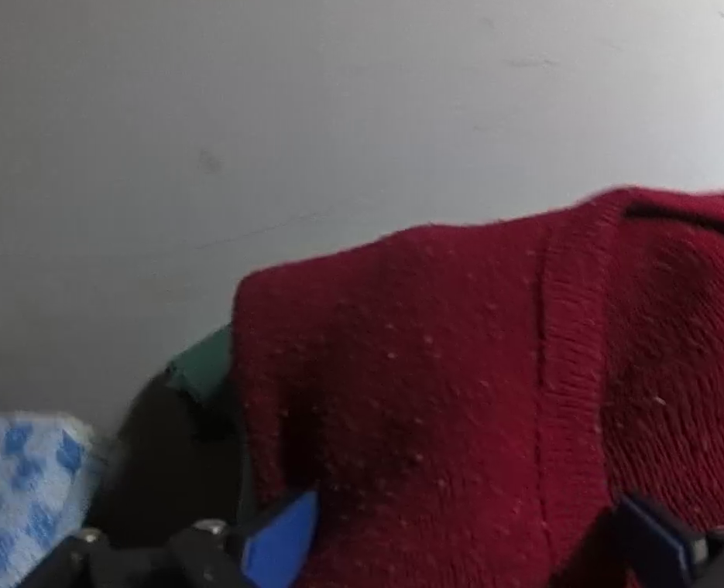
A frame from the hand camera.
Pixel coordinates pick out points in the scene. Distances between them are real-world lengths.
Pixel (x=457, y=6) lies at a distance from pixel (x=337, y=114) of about 0.072 m.
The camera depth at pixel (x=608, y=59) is 0.240 m.
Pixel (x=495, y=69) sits 0.246 m from the camera.
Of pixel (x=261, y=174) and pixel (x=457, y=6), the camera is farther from pixel (x=261, y=174).
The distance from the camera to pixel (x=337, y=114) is 0.259 m.
